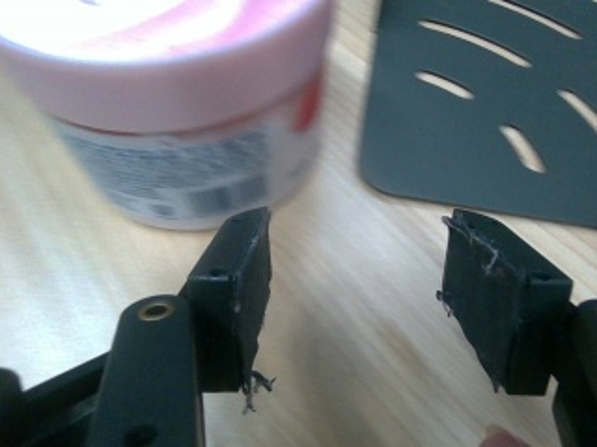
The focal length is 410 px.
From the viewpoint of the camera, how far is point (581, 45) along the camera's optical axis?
196 millimetres

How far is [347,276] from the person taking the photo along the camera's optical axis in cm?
13.3

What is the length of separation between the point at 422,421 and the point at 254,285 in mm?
67

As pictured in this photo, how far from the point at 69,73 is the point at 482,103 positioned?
6.18 inches

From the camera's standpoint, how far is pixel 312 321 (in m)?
0.126

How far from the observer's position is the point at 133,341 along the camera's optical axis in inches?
2.45

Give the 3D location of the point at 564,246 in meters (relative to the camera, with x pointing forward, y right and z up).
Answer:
(0.139, 0.094, -0.008)

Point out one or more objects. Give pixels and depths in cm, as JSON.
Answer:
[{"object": "jar", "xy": [176, 112], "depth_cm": 9.2}]

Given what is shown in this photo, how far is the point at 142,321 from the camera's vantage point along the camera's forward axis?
0.219 ft

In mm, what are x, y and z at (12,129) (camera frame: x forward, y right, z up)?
(167, -115, 38)

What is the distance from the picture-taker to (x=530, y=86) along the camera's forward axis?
0.180 meters

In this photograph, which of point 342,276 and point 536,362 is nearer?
point 536,362

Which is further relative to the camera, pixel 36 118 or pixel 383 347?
pixel 36 118

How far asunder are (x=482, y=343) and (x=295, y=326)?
5.9 cm

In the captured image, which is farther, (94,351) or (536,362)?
(94,351)

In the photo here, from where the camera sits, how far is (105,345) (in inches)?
4.83

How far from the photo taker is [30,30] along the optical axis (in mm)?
86

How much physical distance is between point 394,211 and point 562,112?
9.6cm
